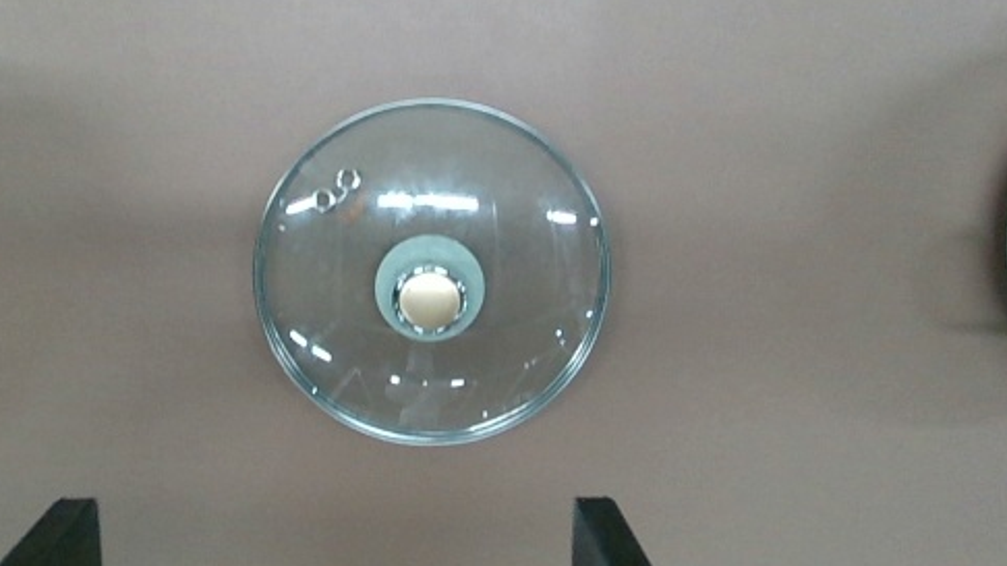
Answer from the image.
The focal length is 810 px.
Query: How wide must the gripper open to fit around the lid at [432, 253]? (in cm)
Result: Approx. 23.7 cm
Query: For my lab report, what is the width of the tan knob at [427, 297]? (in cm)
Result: Approx. 3.8 cm
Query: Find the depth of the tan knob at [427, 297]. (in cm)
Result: Approx. 49.4 cm
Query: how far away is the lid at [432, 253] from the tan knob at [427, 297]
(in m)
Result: Approx. 0.032 m
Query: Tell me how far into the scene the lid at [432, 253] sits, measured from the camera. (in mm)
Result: Approx. 512 mm
